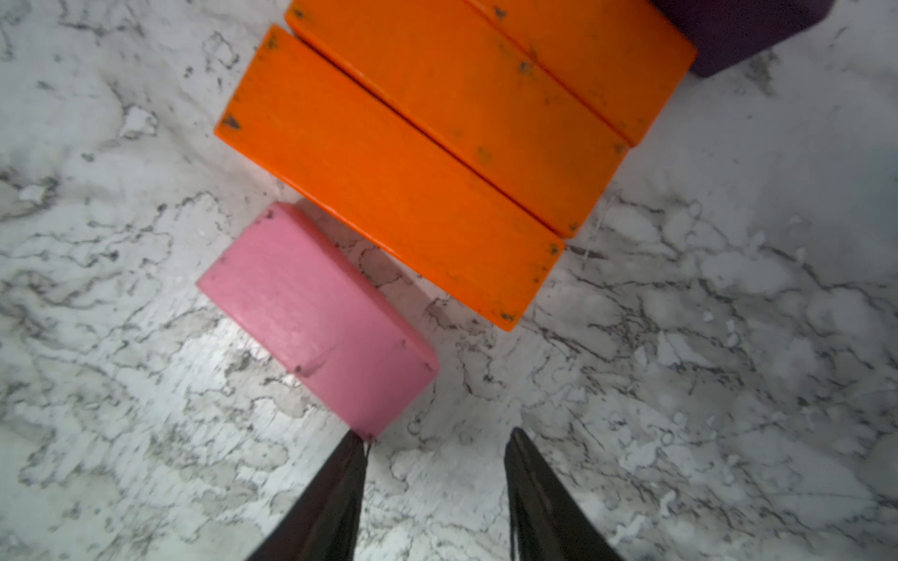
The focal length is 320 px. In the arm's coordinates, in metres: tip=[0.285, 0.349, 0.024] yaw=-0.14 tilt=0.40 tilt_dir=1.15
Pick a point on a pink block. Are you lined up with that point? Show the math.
Pink block: pixel (316, 316)
Where the gripper would land: (438, 435)
Gap right in the picture ≈ -0.033 m
Gap up in the picture ≈ 0.042 m
Picture right, in the arm's axes = (cos(yaw), sin(yaw)) = (cos(-0.14), sin(-0.14)) = (0.990, -0.140)
Picture up, in the arm's axes = (-sin(yaw), cos(yaw)) = (0.140, 0.990)
Move = gap right * picture right + gap up * picture up = -0.033 * (0.990, -0.140) + 0.042 * (0.140, 0.990) = (-0.027, 0.046) m
Goal = tip + move = (0.285, 0.349) + (-0.027, 0.046) = (0.258, 0.395) m
Distance to move = sqrt((-0.027)^2 + 0.046^2) = 0.053 m
Lined up (within 0.02 m)? 0.053 >= 0.02, so no
